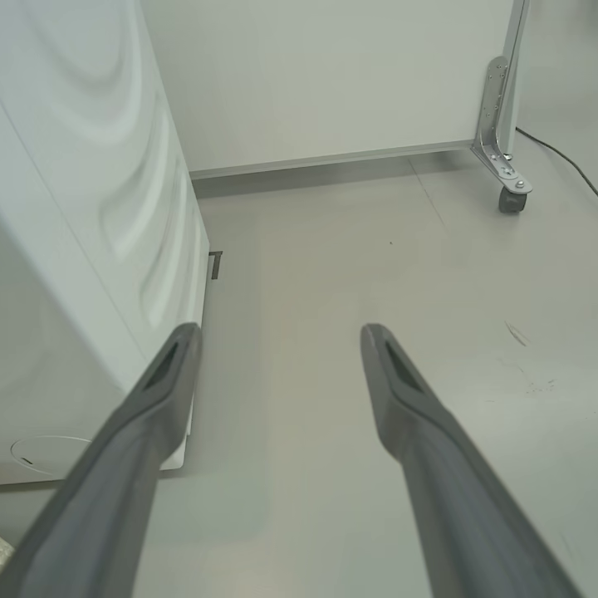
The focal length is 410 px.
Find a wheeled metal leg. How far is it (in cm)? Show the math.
Pixel: (495, 159)
Endpoints: (486, 82), (510, 211)
Apparent size = sqrt((510 - 486)^2 + (211 - 82)^2) = 131 px
Real size ≈ 24.4 cm
Depth = focal length * real size / apparent size = 410 * 24.4 / 131 = 76.4 cm
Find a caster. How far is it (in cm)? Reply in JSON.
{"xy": [510, 202], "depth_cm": 72.1}
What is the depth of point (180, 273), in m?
0.524
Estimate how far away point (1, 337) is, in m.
0.272
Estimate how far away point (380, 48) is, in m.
0.680
